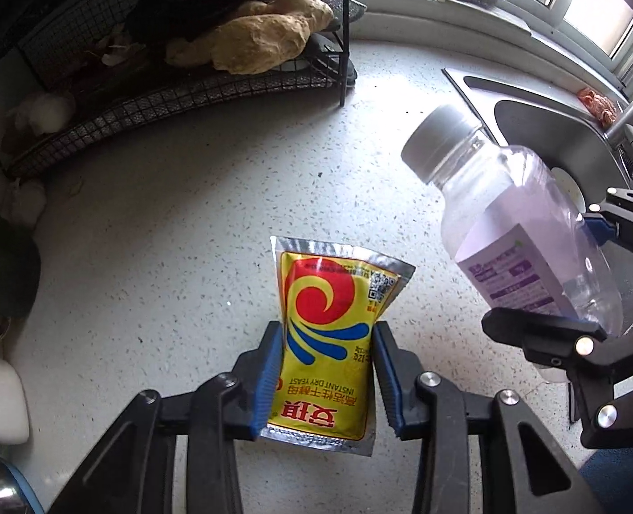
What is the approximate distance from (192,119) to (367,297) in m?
0.22

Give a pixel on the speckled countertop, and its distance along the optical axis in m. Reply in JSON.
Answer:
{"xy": [166, 247], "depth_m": 0.169}

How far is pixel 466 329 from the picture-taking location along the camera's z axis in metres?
0.15

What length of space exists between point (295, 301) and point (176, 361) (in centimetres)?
9.9

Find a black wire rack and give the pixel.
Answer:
(152, 87)

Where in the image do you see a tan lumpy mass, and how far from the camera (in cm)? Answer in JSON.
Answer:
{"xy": [255, 38], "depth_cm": 12.4}

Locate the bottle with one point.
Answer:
(517, 234)

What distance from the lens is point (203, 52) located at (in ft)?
0.49

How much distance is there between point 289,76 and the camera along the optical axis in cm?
18.5

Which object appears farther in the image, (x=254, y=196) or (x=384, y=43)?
(x=384, y=43)

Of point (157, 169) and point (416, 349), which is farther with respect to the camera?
point (157, 169)

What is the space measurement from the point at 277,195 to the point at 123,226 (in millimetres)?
129

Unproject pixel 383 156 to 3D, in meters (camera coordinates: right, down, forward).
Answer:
(0.052, -0.079, 0.197)

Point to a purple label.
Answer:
[513,278]

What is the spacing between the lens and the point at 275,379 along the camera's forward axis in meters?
0.10

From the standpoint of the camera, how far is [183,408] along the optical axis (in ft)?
0.22

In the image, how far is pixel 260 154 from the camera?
0.637ft

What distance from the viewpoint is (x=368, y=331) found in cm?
10.9

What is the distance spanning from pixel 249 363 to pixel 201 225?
0.387 feet

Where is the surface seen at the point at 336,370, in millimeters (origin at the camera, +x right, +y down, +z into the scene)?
(8, 47, 104)

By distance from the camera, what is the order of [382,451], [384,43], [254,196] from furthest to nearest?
1. [384,43]
2. [254,196]
3. [382,451]

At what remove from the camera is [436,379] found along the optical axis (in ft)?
0.25
